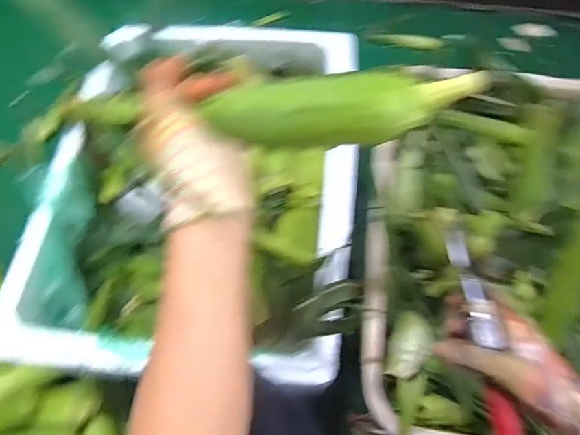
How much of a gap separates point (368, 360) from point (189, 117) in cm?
37.1

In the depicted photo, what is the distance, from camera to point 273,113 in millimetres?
316

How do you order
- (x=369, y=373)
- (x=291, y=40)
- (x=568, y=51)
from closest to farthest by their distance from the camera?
(x=369, y=373) < (x=291, y=40) < (x=568, y=51)

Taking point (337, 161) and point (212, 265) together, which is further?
point (337, 161)

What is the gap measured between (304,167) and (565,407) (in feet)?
1.573

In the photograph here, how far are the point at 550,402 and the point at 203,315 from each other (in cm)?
27.0

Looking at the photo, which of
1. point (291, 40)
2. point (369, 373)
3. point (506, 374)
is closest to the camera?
point (506, 374)

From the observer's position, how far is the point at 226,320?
0.296 metres

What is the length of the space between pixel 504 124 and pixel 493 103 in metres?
0.045

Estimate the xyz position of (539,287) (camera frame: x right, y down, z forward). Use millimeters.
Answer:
(365, 103, 597)

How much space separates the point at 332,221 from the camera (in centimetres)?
57.5

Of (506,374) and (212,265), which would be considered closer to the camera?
(212,265)

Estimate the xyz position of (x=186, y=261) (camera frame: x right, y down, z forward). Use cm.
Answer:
(-7.3, 3.0, 29.0)

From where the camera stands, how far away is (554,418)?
1.021ft

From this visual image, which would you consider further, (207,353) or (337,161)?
(337,161)

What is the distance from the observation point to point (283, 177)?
2.273ft

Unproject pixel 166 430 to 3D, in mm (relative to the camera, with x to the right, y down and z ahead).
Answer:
(-77, 133, 260)

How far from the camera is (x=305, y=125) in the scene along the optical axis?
31.8cm

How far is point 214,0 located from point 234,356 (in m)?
1.344

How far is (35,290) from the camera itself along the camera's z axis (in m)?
0.565

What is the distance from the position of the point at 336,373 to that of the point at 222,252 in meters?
0.286

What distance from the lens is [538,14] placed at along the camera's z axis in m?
1.289

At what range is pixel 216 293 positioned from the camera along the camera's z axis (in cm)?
29.5
